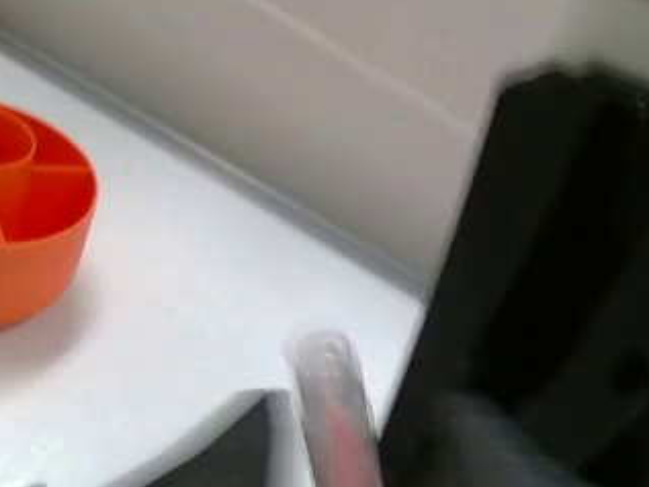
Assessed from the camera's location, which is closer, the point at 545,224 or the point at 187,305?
the point at 545,224

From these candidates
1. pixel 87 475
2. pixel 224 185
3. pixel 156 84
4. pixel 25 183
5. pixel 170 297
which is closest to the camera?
pixel 87 475

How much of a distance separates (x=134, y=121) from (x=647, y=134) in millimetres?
708

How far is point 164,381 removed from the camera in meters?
0.580

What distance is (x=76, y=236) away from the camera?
0.534m

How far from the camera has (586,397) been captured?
0.463ft

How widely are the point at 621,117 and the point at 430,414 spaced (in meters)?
0.067

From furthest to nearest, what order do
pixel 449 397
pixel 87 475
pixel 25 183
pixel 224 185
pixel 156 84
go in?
pixel 156 84 → pixel 224 185 → pixel 25 183 → pixel 87 475 → pixel 449 397

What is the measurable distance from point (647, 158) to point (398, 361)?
21.88 inches

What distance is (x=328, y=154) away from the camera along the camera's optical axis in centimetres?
81.4

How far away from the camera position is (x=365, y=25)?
738 mm

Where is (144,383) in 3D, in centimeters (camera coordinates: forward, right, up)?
(57.1, -12.6, -10.0)

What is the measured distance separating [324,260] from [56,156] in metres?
0.271

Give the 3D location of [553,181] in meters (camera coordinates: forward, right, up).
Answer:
(0.149, 0.043, 0.012)

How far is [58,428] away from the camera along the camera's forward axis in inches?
20.44

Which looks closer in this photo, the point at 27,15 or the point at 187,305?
the point at 187,305

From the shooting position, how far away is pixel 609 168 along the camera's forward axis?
0.496ft

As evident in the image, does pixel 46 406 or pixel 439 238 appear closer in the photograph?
pixel 46 406

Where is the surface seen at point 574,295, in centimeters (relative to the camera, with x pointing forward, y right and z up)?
(15.6, 5.0, -1.0)

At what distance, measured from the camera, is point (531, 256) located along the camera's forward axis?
15.1cm

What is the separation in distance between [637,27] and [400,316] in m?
0.599

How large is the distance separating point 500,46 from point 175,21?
1.036 feet

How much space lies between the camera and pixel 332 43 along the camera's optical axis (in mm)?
758
